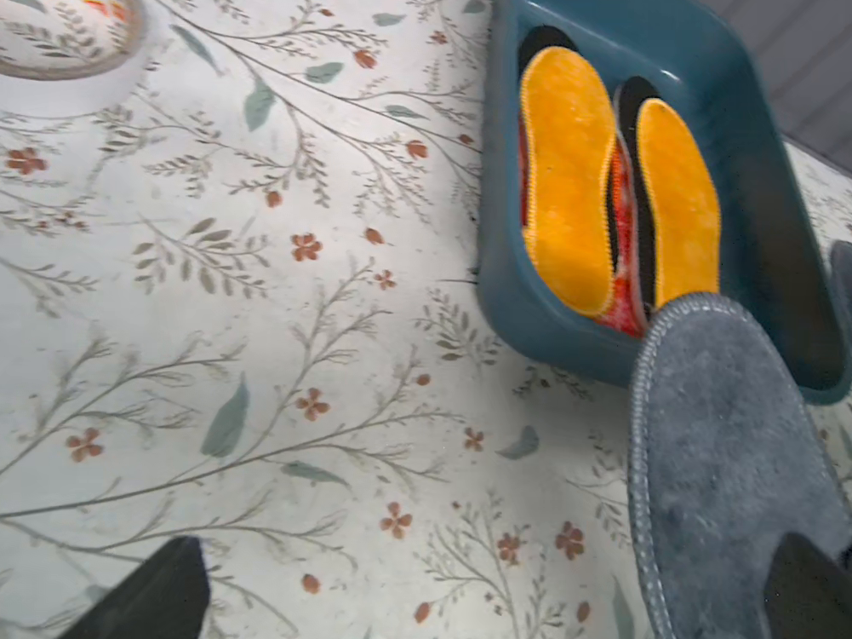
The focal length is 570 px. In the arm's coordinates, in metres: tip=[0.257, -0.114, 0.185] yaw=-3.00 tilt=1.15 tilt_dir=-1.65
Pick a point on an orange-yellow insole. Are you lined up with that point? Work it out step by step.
Orange-yellow insole: pixel (566, 111)
Where the gripper would land if it went straight down: (288, 635)
Error right in the image ~ 0.125 m
Error up in the image ~ 0.288 m
Image right, in the arm's axes = (cos(yaw), sin(yaw)) = (cos(-3.00), sin(-3.00)) = (-0.990, -0.141)
Image up, in the arm's axes = (-sin(yaw), cos(yaw)) = (0.141, -0.990)
Move = error right * image right + error up * image up = 0.125 * (-0.990, -0.141) + 0.288 * (0.141, -0.990) = (-0.083, -0.303) m
Goal = tip + move = (0.257, -0.114) + (-0.083, -0.303) = (0.174, -0.417) m
Length of the move = sqrt((-0.083)**2 + (-0.303)**2) = 0.314 m
Lined up (within 0.02 m)? 0.314 >= 0.02, so no
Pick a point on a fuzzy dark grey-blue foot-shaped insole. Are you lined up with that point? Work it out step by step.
Fuzzy dark grey-blue foot-shaped insole: pixel (731, 469)
Where the gripper would land if it went straight down: (288, 635)
Error right in the image ~ 0.114 m
Error up in the image ~ 0.039 m
Image right, in the arm's axes = (cos(yaw), sin(yaw)) = (cos(-3.00), sin(-3.00)) = (-0.990, -0.141)
Image up, in the arm's axes = (-sin(yaw), cos(yaw)) = (0.141, -0.990)
Move = error right * image right + error up * image up = 0.114 * (-0.990, -0.141) + 0.039 * (0.141, -0.990) = (-0.107, -0.055) m
Goal = tip + move = (0.257, -0.114) + (-0.107, -0.055) = (0.150, -0.169) m
Length of the move = sqrt((-0.107)**2 + (-0.055)**2) = 0.120 m
Lined up (within 0.02 m)? 0.120 >= 0.02, so no
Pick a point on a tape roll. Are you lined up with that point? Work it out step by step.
Tape roll: pixel (33, 22)
Where the gripper would land if it went straight down: (288, 635)
Error right in the image ~ -0.178 m
Error up in the image ~ 0.242 m
Image right, in the arm's axes = (cos(yaw), sin(yaw)) = (cos(-3.00), sin(-3.00)) = (-0.990, -0.141)
Image up, in the arm's axes = (-sin(yaw), cos(yaw)) = (0.141, -0.990)
Move = error right * image right + error up * image up = -0.178 * (-0.990, -0.141) + 0.242 * (0.141, -0.990) = (0.210, -0.214) m
Goal = tip + move = (0.257, -0.114) + (0.210, -0.214) = (0.467, -0.328) m
Length of the move = sqrt(0.210**2 + (-0.214)**2) = 0.300 m
Lined up (within 0.02 m)? 0.300 >= 0.02, so no
